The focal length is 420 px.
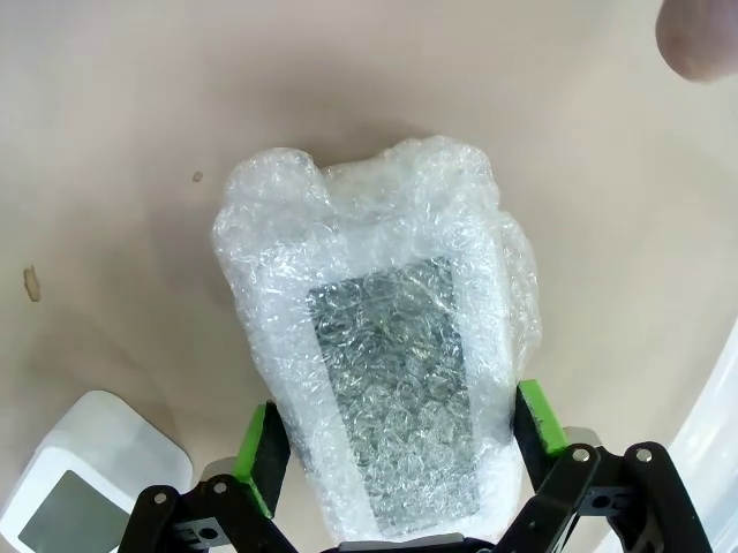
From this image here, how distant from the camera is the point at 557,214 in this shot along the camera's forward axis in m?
0.164

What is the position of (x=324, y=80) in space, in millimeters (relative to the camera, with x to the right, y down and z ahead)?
(-15, -72, 138)

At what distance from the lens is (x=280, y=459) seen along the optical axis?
0.127 m

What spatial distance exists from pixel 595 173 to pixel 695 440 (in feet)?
0.667

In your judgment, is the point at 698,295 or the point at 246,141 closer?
the point at 246,141

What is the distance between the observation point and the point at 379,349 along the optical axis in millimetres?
117

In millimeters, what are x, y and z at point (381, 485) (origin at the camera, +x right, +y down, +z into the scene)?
(5, 71, 133)

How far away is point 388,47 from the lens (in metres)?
0.136

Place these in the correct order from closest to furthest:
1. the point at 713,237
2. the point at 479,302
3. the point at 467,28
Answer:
the point at 479,302
the point at 467,28
the point at 713,237

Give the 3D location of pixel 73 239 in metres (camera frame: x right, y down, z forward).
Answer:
(-0.122, -0.017, 0.143)

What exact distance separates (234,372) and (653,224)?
0.210 metres

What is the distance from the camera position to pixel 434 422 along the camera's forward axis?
0.127 metres

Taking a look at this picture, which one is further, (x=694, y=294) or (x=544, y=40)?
(x=694, y=294)

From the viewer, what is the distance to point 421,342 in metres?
0.118

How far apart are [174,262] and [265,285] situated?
0.216 ft

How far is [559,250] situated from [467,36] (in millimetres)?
98

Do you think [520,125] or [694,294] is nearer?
[520,125]

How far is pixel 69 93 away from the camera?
12.4 cm

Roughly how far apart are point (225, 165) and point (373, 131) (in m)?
0.056

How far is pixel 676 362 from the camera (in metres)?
0.203

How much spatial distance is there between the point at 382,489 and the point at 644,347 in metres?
0.164

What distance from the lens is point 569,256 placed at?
0.171m

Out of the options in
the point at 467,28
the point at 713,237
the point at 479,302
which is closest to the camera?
the point at 479,302
